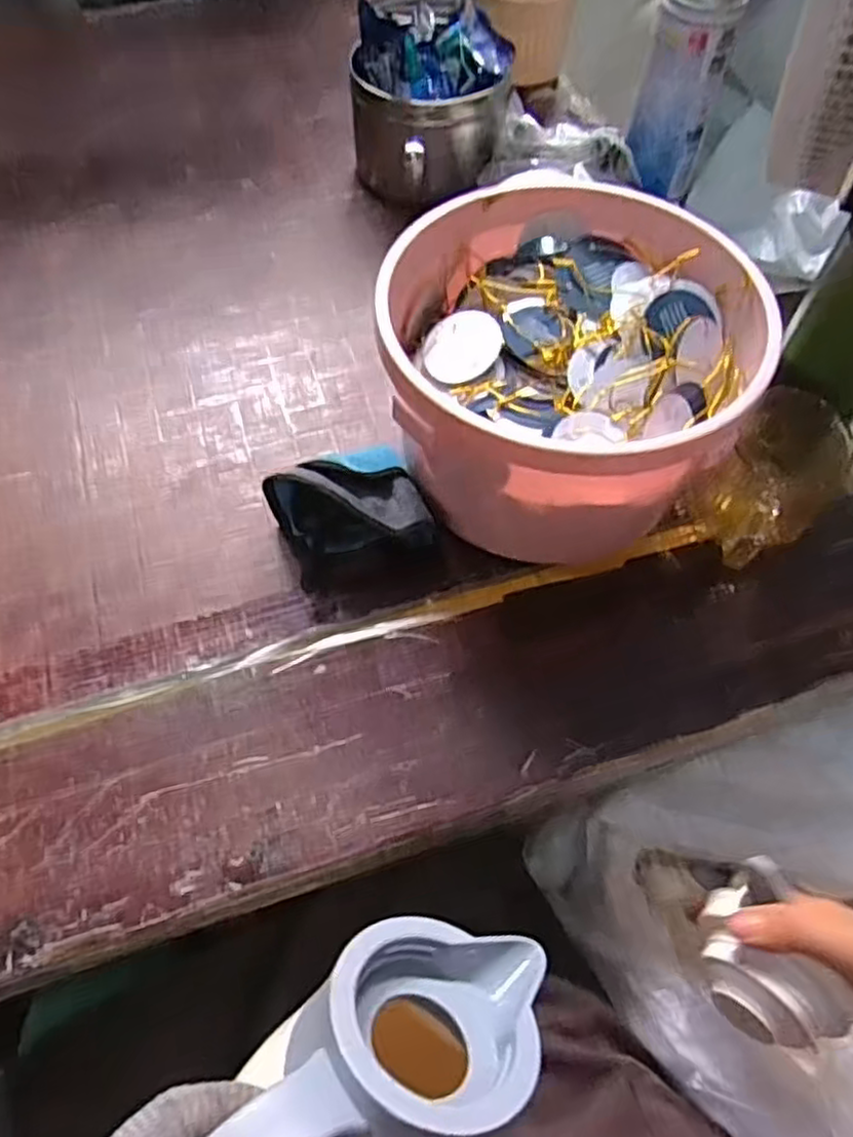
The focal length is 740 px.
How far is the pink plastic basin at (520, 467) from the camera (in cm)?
47.3
